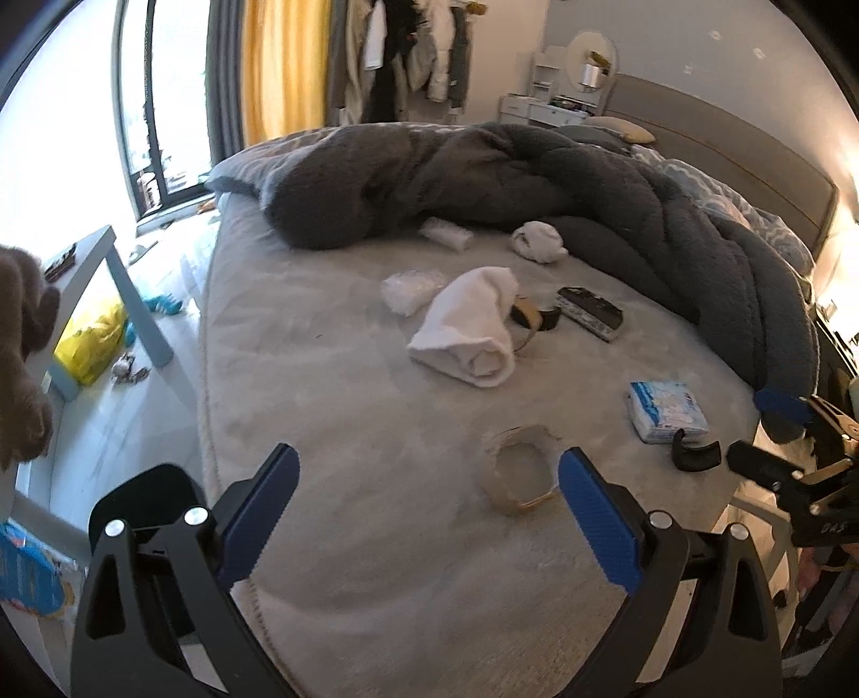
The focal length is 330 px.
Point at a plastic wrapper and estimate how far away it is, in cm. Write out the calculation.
Position in the image: (446, 232)
Edge pixels: (422, 225), (470, 244)
Size in the image = sqrt((470 - 422)**2 + (244 - 225)**2) = 52 px
Physical size ~ 6.4 cm
Depth = focal length * physical size / size in the image = 330 * 6.4 / 52 = 40.6 cm
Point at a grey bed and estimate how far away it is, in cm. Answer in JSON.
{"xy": [333, 386], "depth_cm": 21.8}
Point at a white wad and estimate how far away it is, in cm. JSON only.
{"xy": [538, 241], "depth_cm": 38.4}
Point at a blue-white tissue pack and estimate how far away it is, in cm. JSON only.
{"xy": [669, 411], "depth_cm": 20.5}
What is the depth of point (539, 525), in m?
0.159
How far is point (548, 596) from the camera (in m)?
0.131
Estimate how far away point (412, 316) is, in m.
0.282
